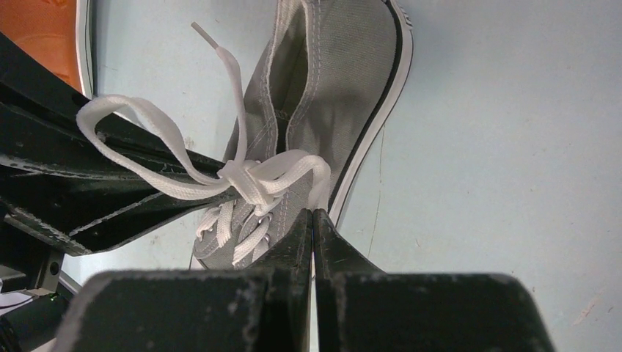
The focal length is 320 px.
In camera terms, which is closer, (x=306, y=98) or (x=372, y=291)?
(x=372, y=291)

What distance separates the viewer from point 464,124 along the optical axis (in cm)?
16.5

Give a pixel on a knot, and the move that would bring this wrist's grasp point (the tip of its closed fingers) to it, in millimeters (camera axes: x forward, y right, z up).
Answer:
[245,180], offset (-4, -31, 16)

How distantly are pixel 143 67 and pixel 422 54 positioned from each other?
23.7cm

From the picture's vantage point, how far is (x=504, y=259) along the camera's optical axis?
170 mm

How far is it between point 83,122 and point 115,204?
4.2 cm

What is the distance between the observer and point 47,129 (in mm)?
112

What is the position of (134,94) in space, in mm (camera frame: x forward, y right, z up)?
(290, -166, 76)

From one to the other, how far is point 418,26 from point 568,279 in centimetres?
15.1

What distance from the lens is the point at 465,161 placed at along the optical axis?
0.169m

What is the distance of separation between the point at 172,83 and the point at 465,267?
0.258 m

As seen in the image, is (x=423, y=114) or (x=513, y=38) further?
(x=423, y=114)

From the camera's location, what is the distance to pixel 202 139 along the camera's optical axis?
0.261m

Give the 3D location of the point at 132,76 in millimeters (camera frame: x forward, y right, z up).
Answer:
(286, -166, 91)

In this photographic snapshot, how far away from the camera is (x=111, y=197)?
0.145 metres

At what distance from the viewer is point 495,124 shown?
0.159 meters

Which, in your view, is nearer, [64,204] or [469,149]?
[64,204]

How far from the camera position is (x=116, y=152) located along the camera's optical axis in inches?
5.11
